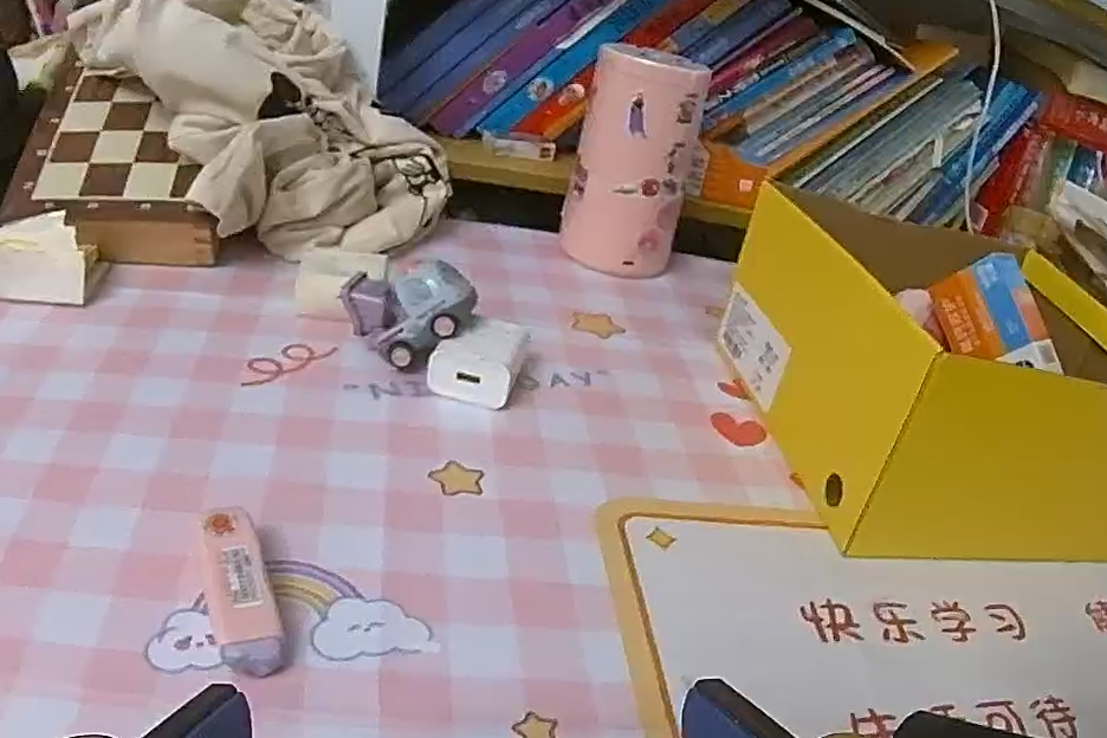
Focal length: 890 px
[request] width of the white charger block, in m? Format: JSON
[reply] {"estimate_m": 0.046}
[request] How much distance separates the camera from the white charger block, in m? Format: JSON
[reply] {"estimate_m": 0.459}
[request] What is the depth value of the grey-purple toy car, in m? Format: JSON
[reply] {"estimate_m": 0.462}
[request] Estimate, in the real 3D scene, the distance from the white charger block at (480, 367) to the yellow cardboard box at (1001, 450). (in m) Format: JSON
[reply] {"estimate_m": 0.272}
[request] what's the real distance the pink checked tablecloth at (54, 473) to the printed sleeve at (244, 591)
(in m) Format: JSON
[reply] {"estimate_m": 0.132}
